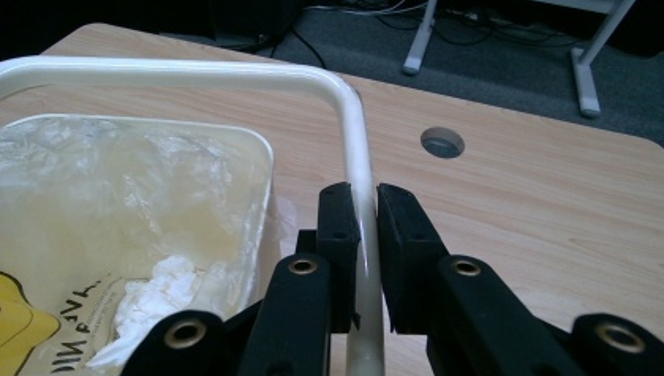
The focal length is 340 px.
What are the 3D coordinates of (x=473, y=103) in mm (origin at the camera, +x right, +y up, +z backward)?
(178, 106, -430)

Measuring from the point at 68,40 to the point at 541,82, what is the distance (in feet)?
5.60

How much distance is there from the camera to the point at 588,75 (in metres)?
1.52

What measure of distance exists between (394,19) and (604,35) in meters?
0.94

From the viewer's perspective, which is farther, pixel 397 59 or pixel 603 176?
pixel 397 59

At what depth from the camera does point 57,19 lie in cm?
123.0

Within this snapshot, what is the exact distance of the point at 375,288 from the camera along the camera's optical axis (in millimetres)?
92

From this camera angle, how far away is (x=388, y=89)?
44.1 cm

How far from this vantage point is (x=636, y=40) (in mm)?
1681

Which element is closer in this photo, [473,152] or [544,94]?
[473,152]

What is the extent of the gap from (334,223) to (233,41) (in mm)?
1656

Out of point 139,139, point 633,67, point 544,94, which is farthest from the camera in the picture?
point 633,67

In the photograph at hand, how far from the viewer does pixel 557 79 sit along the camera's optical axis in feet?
5.09

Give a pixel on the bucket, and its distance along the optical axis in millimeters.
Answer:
(133, 234), 219 millimeters

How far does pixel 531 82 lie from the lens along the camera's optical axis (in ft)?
5.03

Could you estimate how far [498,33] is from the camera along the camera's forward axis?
1771mm

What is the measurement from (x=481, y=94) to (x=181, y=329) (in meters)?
1.62

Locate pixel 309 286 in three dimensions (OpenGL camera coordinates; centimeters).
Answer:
(-0.4, -1.8, -6.3)
